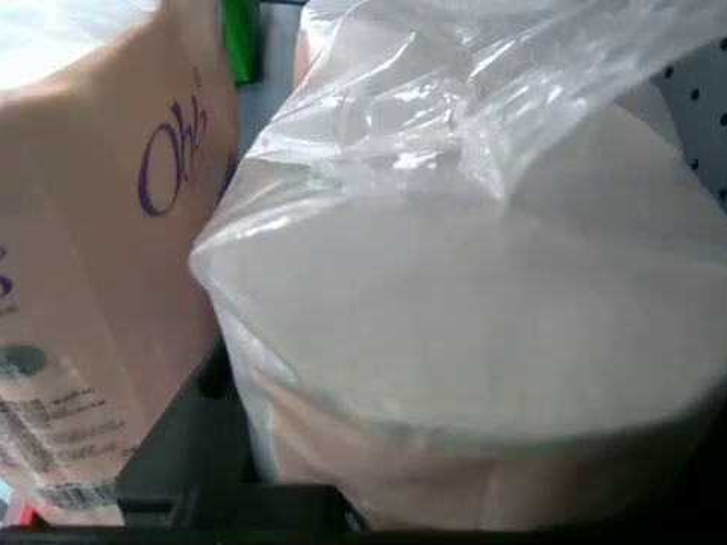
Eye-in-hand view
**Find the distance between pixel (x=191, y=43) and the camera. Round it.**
Maybe 12 cm.

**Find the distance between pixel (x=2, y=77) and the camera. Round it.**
Maybe 9 cm.

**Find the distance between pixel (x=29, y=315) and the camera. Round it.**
Maybe 11 cm.

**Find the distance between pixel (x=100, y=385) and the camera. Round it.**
Maybe 13 cm.

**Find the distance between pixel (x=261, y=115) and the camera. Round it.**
Maybe 46 cm.

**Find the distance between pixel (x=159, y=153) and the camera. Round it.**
Maybe 11 cm.

